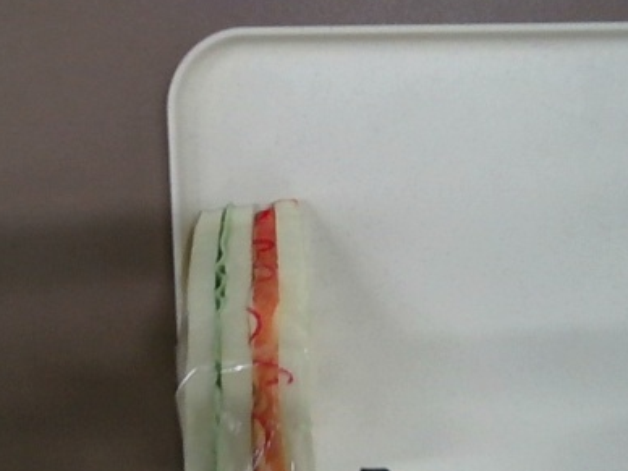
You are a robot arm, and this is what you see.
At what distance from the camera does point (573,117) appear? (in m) Somewhere near 0.29 m.
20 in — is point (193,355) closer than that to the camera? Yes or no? Yes
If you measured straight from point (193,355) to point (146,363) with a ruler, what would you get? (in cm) Looks like 9 cm.
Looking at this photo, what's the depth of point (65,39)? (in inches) The depth is 11 in.
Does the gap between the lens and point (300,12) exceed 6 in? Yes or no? Yes
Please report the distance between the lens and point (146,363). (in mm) It's roughly 310 mm from the lens.
